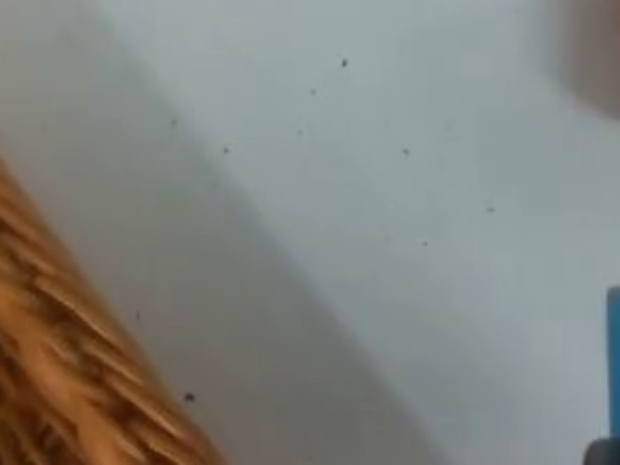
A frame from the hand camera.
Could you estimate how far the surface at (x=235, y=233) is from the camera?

32.5 cm.

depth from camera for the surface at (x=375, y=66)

32.8 cm.

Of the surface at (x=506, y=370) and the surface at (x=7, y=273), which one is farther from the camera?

The surface at (x=506, y=370).

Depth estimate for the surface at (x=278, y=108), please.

33.0 cm.

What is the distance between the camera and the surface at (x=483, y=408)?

30.7 cm.

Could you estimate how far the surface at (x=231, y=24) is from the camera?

33.6 cm.

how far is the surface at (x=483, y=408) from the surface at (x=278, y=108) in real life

9.1 cm.

